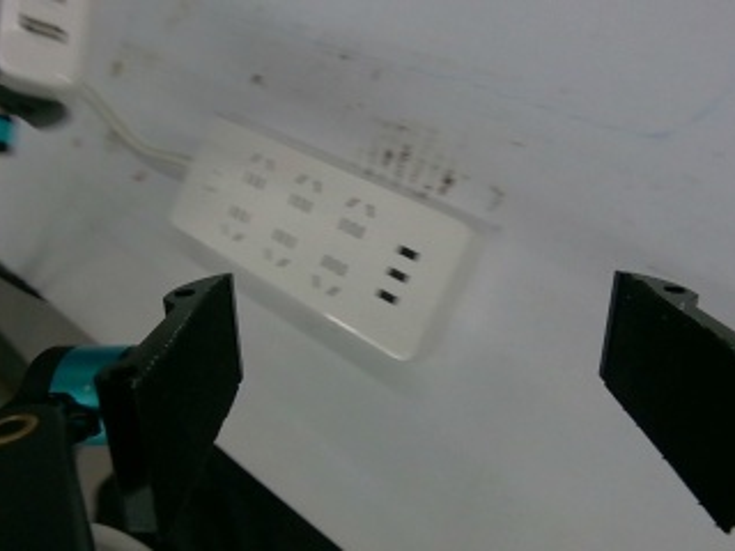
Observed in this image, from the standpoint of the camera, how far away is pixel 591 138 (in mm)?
278

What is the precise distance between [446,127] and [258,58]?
0.545 feet

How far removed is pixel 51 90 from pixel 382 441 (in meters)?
0.251

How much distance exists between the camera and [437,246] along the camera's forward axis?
0.916 feet

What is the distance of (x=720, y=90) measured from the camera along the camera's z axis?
0.254m

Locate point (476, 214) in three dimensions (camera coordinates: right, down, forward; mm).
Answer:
(66, -37, 301)

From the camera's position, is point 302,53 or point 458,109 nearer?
point 458,109

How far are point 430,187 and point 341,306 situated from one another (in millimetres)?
94

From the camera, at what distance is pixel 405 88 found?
330mm

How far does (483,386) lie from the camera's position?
0.289m

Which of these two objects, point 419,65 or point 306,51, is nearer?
point 419,65

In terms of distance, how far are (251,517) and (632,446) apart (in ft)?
0.811

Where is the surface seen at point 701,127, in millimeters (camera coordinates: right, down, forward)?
(173, -77, 256)

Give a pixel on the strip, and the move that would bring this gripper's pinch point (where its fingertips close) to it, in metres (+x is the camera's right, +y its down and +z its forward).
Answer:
(322, 244), offset (-0.037, -0.026, 0.199)

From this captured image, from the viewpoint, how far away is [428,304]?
27.8 cm

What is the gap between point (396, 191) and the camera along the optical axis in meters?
0.325

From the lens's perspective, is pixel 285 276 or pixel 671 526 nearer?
pixel 671 526

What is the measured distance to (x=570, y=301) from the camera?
0.274 metres
